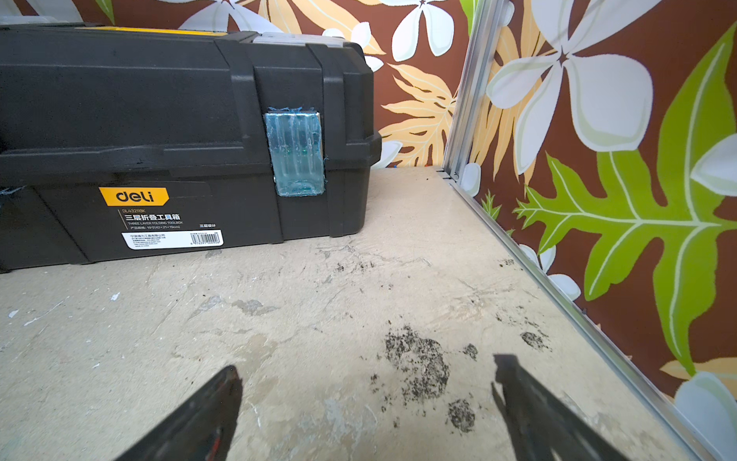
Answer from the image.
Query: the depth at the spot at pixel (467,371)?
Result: The depth is 21 cm.
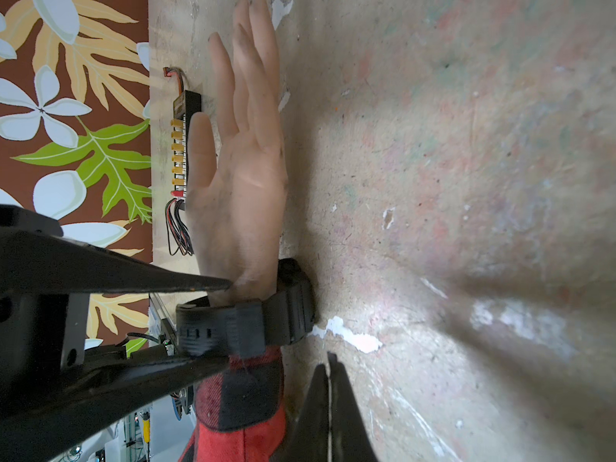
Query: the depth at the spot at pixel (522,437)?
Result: The depth is 8 cm.
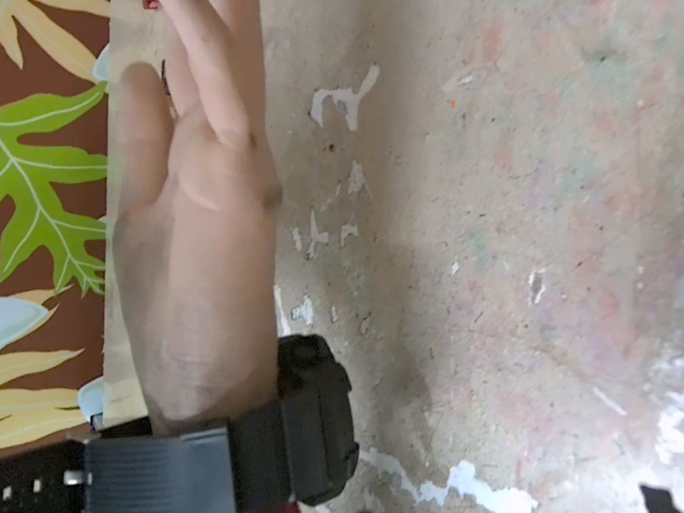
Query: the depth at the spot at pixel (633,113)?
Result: The depth is 12 cm.
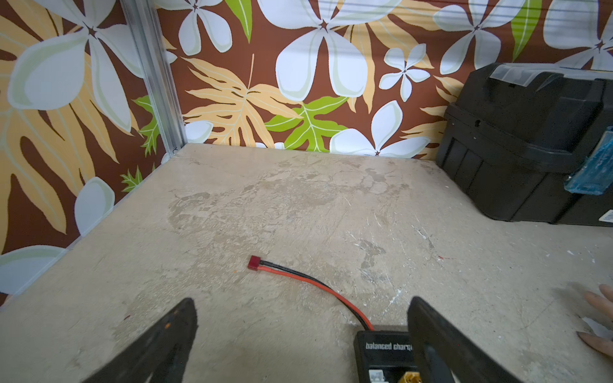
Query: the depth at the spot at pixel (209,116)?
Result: The depth is 49 cm.
